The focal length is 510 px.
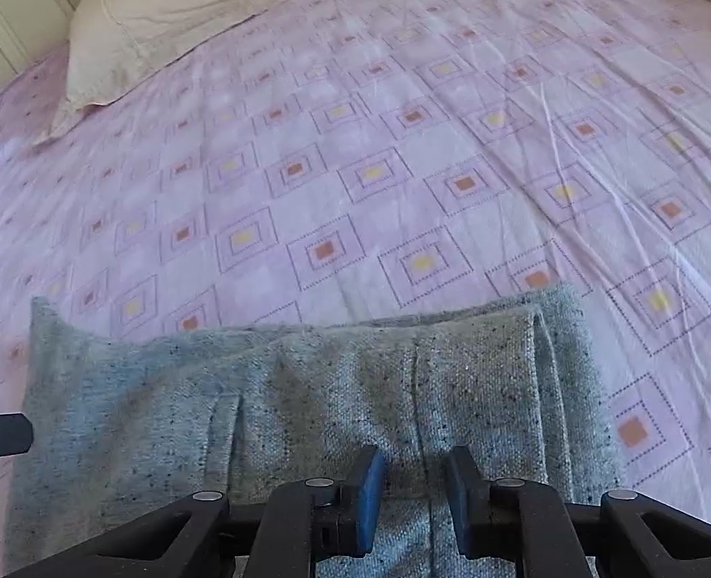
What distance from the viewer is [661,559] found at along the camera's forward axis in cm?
5.6

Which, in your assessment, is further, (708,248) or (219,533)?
(708,248)

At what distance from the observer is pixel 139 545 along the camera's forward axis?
7.2 cm

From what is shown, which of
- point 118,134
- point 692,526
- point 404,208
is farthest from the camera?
point 118,134

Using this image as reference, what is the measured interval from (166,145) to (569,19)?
36.9 cm

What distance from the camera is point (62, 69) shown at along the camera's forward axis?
83.4 centimetres

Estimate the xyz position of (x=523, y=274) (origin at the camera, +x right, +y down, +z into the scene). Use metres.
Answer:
(0.078, -0.008, 0.233)

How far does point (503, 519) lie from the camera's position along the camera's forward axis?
84 millimetres

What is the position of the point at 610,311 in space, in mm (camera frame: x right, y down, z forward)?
(111, 8, 206)

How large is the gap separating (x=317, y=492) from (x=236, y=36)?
0.605 metres

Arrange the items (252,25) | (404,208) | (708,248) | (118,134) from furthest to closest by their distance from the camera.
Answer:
(252,25), (118,134), (404,208), (708,248)

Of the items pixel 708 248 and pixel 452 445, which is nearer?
pixel 452 445

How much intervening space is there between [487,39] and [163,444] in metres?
0.375

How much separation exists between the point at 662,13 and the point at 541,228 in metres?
0.299

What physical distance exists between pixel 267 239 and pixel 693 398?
0.792 feet

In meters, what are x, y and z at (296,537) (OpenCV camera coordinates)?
(-0.010, 0.038, 0.072)

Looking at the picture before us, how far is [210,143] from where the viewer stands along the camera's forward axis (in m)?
0.401

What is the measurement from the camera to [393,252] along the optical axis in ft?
0.877

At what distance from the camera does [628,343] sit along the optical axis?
19.4 centimetres

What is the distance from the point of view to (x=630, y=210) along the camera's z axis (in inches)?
9.29

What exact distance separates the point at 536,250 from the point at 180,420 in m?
0.178

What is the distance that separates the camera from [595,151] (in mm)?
270

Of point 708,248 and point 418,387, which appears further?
point 708,248
